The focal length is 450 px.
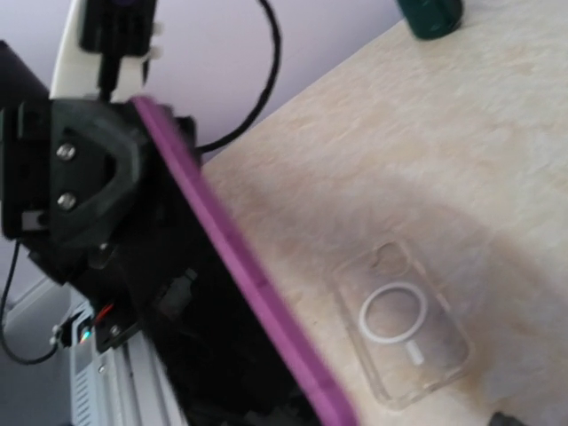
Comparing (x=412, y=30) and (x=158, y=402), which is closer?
(x=158, y=402)

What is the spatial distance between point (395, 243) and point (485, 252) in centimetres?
8.2

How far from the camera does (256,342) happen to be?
10.0 cm

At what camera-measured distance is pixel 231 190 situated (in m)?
0.618

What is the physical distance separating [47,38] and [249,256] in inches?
25.59

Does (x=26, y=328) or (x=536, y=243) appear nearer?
(x=536, y=243)

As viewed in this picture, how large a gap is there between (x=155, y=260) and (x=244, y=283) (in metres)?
0.060

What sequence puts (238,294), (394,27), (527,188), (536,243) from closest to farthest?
(238,294) → (536,243) → (527,188) → (394,27)

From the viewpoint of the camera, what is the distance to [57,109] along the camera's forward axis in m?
0.180

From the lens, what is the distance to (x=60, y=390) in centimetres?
47.6

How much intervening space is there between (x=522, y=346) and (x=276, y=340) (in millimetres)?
242

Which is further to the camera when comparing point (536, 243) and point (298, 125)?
point (298, 125)

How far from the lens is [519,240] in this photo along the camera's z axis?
0.322 metres

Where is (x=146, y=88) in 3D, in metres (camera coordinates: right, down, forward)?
(-0.210, -0.198, 0.687)

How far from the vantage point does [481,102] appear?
47.0 cm

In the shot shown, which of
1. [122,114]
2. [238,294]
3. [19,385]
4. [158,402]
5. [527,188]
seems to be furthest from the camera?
[19,385]

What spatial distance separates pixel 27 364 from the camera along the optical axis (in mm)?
556

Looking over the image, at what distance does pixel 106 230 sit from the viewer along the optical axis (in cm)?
17.6

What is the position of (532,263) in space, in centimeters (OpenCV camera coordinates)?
(18.4, 3.6, 30.3)

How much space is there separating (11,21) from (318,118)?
469 mm

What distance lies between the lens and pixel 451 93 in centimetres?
51.3

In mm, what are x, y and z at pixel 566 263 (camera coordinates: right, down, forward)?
(203, 35, 287)

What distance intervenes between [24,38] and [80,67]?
0.497 m
